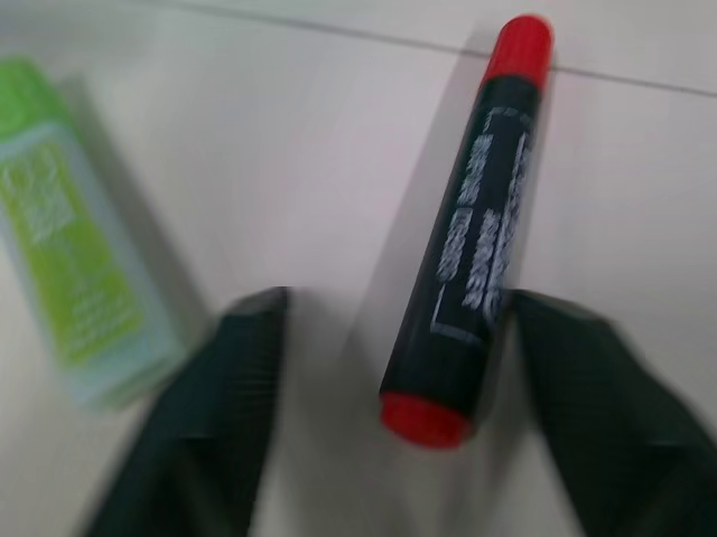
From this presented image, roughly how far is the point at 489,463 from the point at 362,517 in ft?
0.088

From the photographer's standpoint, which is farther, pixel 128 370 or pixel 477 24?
pixel 477 24

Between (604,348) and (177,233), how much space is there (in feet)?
0.312

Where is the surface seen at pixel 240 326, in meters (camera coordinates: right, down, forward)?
(-0.020, 0.011, 0.080)

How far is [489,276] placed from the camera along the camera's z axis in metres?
0.090

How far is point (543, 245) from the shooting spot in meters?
0.105

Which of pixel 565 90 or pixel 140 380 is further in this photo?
pixel 565 90

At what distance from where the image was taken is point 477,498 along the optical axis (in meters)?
0.084

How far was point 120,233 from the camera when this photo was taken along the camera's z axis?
0.334 feet

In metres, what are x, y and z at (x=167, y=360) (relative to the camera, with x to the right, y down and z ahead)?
(-0.038, 0.019, 0.091)

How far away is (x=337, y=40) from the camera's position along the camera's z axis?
14.6 centimetres

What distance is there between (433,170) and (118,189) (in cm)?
8.4

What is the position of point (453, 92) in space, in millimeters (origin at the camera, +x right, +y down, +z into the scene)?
(30, -53, 131)

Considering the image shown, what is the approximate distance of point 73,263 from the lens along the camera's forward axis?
0.096 metres

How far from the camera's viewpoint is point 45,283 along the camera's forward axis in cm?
9.4

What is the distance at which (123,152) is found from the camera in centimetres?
12.2

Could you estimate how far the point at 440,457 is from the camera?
3.46 inches

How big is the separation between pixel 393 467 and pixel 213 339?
0.042 metres

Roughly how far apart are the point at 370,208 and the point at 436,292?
0.111 feet

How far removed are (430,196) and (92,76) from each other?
0.115 m

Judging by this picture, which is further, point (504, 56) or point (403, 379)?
point (504, 56)
